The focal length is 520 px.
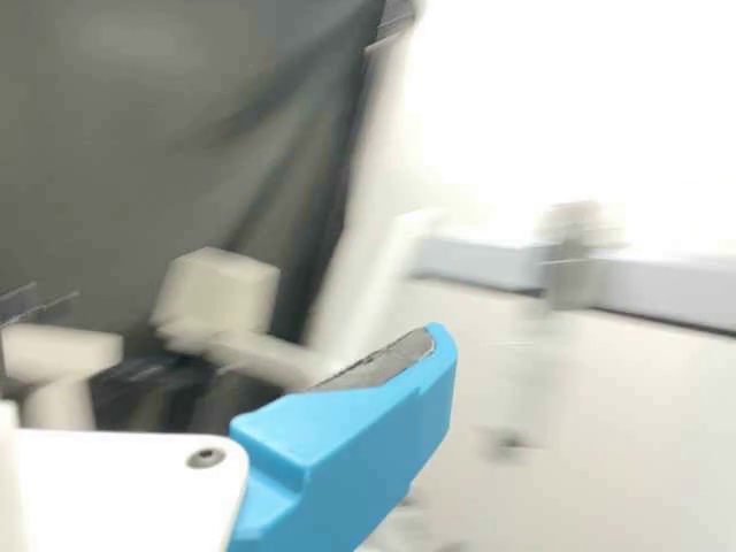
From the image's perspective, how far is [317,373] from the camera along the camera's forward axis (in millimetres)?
443

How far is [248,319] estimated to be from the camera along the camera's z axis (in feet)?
1.59
